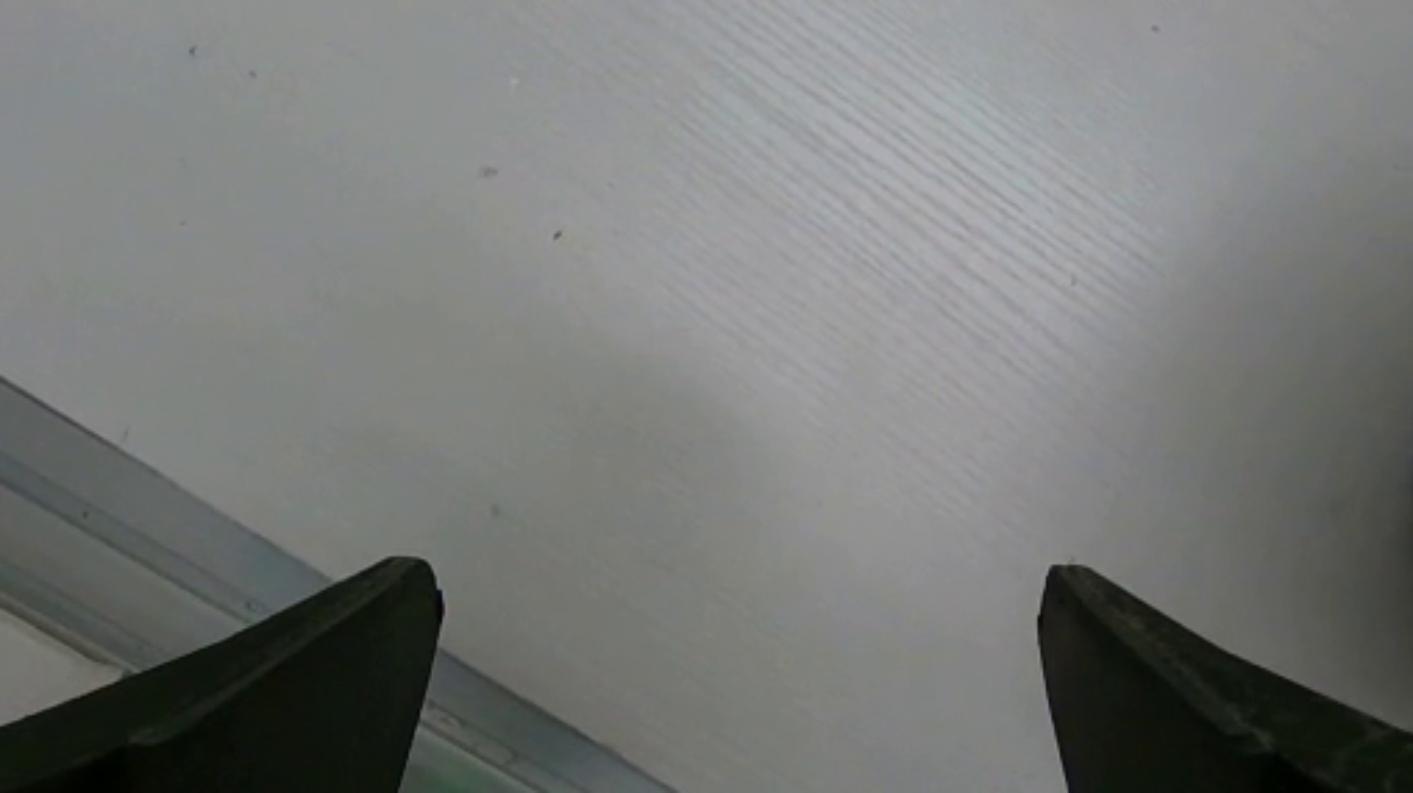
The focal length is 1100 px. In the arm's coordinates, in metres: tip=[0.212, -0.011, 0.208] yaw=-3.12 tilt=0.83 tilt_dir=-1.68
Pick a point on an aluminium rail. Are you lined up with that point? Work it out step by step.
Aluminium rail: at (129, 569)
Spot straight below the gripper: (669, 478)
Error right in the image ≈ -0.168 m
Error up in the image ≈ -0.028 m
Image right, in the arm's axes = (cos(yaw), sin(yaw)) = (cos(-3.12), sin(-3.12)) = (-1.000, -0.022)
Image up, in the arm's axes = (-sin(yaw), cos(yaw)) = (0.022, -1.000)
Move = error right * image right + error up * image up = -0.168 * (-1.000, -0.022) + (-0.028) * (0.022, -1.000) = (0.167, 0.032) m
Goal = tip + move = (0.212, -0.011) + (0.167, 0.032) = (0.379, 0.021) m
Distance to move = sqrt(0.167^2 + 0.032^2) = 0.170 m
Lined up (within 0.02 m)? 0.170 >= 0.02, so no
